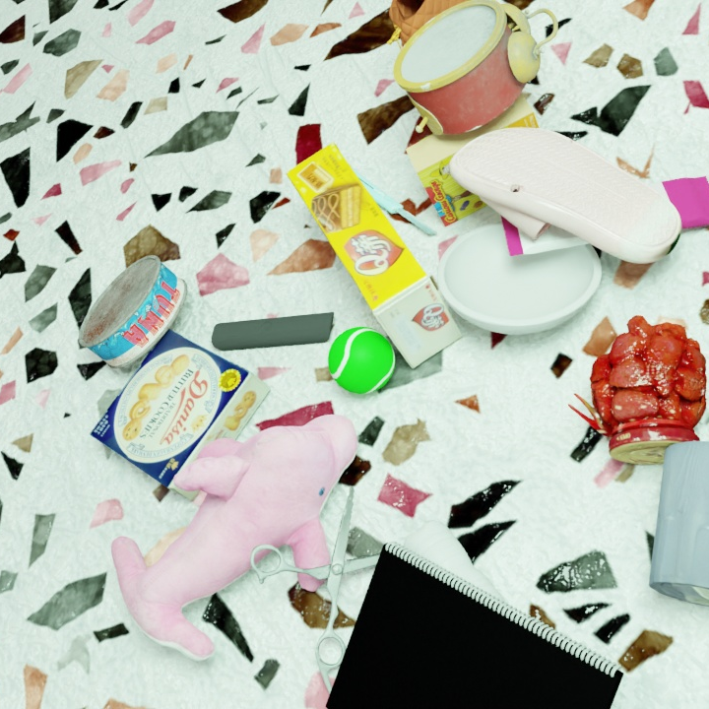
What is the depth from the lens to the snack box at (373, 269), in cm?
90.8
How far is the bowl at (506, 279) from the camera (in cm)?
84.8
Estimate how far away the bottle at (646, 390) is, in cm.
73.6
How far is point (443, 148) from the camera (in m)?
0.905
